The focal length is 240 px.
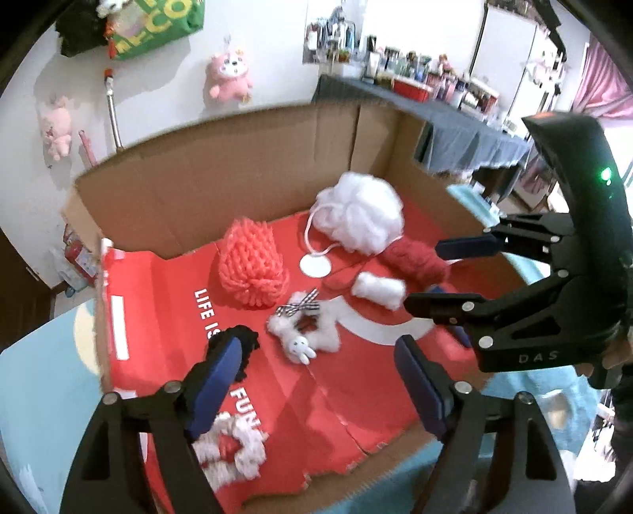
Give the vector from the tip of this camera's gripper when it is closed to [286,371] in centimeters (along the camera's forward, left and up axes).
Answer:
(5.3, 2.4, -4.3)

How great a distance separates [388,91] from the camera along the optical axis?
0.742m

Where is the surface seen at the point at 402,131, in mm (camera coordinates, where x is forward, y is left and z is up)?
(246, -103, 174)

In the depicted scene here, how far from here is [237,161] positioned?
0.194m

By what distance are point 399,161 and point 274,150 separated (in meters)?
0.163

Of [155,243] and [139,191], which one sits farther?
[155,243]

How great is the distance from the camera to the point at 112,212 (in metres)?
0.154

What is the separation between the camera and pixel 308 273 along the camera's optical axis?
240 mm

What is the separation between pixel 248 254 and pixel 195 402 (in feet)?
0.449

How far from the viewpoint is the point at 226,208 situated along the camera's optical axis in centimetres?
22.9

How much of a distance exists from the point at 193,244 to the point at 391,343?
225 millimetres

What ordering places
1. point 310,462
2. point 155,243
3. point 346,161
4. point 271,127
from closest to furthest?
point 310,462 < point 271,127 < point 155,243 < point 346,161

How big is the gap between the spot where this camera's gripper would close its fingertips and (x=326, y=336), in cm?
6.3

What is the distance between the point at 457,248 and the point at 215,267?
227mm

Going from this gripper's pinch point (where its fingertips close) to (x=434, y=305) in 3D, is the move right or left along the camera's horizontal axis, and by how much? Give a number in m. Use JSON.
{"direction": "right", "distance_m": 0.071}

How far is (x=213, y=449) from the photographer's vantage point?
4.74 inches

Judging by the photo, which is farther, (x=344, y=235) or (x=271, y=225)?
(x=271, y=225)

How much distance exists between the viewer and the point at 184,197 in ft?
0.628

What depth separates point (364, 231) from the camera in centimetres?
22.8

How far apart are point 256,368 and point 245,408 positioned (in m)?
0.035

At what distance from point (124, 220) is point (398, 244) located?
27.5 cm

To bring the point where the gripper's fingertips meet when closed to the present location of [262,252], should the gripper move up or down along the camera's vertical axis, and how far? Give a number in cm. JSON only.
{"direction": "up", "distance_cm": 5.2}

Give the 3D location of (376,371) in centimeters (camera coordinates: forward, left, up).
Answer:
(19.0, -5.0, -8.2)

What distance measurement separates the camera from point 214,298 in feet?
0.710

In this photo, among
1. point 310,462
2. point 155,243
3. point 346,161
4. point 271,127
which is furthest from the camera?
point 346,161

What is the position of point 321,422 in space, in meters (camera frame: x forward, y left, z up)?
(0.162, -0.004, -0.114)
